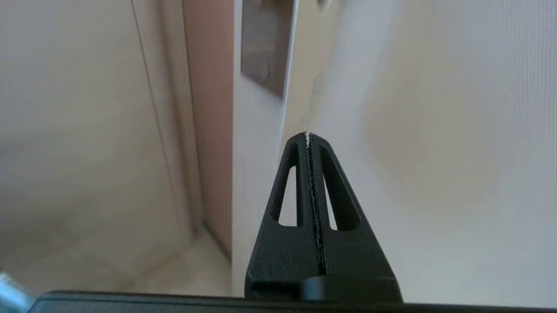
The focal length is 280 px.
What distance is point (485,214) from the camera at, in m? About 0.173m
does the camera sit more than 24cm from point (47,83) Yes
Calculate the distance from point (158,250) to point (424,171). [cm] About 89.9cm
